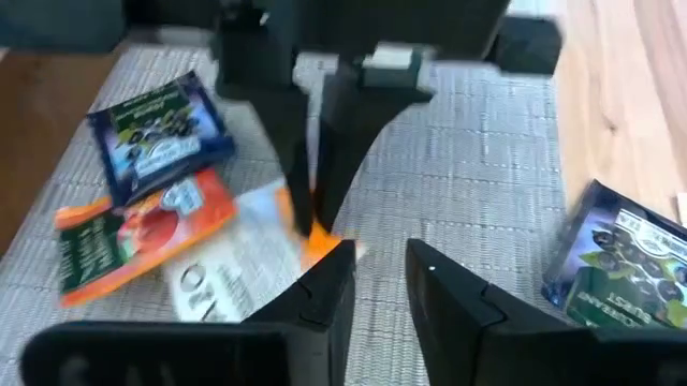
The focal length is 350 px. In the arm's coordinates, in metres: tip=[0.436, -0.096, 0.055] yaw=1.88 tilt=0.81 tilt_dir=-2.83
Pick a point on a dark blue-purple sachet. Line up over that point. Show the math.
Dark blue-purple sachet: pixel (161, 135)
Where the gripper would land: (369, 291)
Gap right in the picture ≈ -0.108 m
Gap up in the picture ≈ 0.079 m
Picture right, in the arm's axes = (cos(yaw), sin(yaw)) = (cos(1.88), sin(1.88)) = (-0.304, 0.953)
Picture up, in the arm's axes = (-sin(yaw), cos(yaw)) = (-0.953, -0.304)
Move = gap right × picture right + gap up × picture up = -0.108 × (-0.304, 0.953) + 0.079 × (-0.953, -0.304) = (-0.042, -0.127) m
Target = tip + move = (0.436, -0.096) + (-0.042, -0.127) = (0.394, -0.223) m
Distance to move = √((-0.042)² + (-0.127)²) = 0.134 m
Lined up already (within 0.02 m)? 0.134 ≥ 0.02, so no
